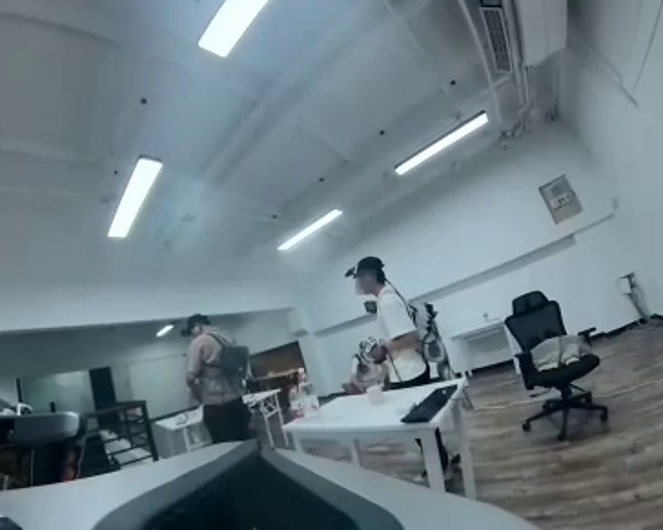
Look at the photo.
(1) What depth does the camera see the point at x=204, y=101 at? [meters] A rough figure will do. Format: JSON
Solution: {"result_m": 2.61}
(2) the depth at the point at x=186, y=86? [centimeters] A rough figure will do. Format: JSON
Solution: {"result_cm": 236}
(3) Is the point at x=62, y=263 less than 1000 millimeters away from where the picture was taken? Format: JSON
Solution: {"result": false}
